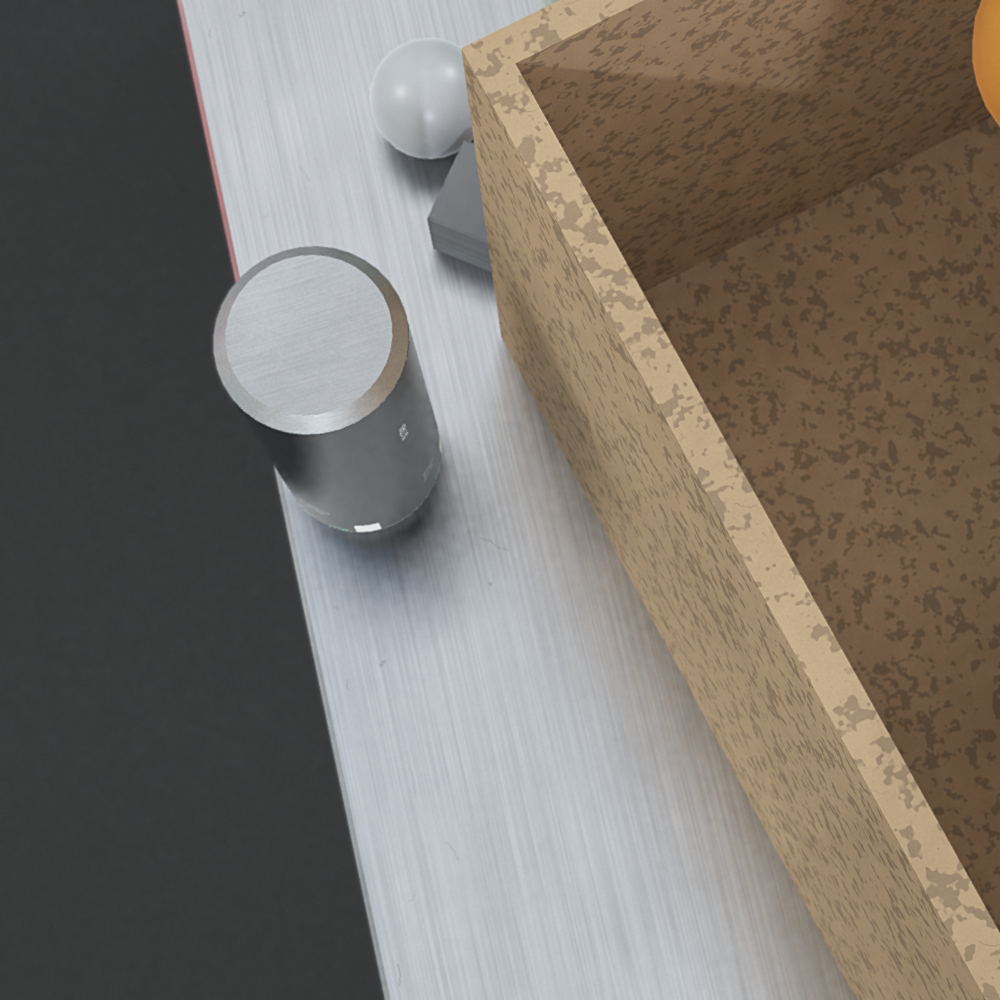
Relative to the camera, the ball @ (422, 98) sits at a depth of 66 cm.
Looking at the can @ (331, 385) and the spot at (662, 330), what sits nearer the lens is the spot at (662, 330).
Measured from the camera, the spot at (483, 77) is 46 cm away.
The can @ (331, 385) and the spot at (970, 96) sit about 25 cm from each other.
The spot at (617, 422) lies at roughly 52 cm from the camera.
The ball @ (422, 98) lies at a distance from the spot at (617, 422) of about 19 cm.
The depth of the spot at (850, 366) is 67 cm.
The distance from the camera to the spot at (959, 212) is 68 cm.
